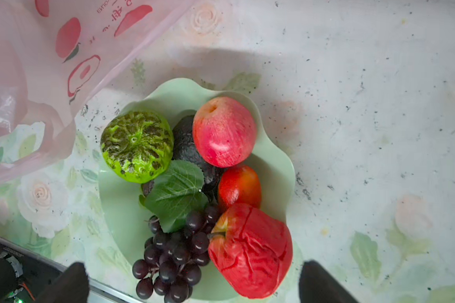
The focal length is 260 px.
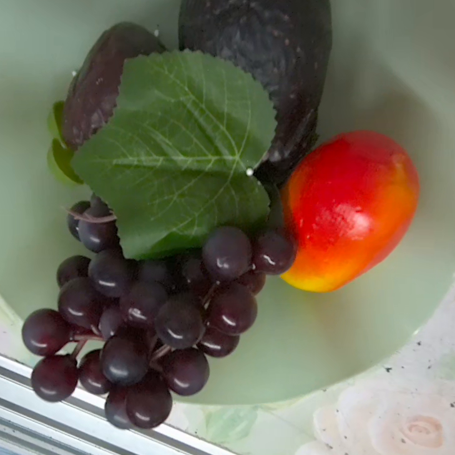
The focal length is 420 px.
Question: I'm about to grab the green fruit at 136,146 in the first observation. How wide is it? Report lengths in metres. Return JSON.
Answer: {"answer_m": 0.071}

